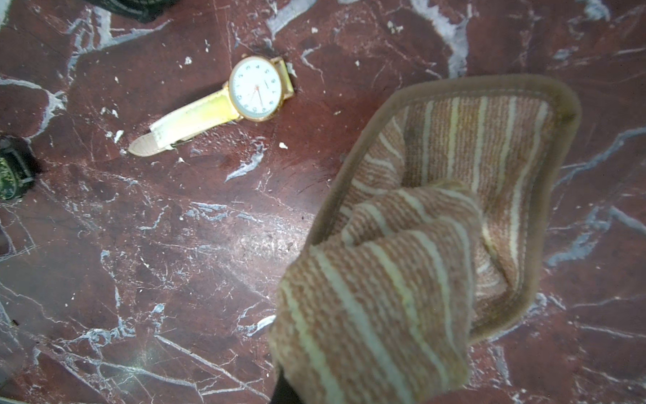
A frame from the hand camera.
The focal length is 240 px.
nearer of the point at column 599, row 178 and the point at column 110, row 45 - the point at column 599, row 178
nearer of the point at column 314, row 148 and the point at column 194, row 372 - the point at column 314, row 148
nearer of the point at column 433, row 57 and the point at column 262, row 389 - the point at column 433, row 57
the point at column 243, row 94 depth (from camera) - 13.1cm
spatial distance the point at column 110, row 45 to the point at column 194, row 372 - 25.6cm
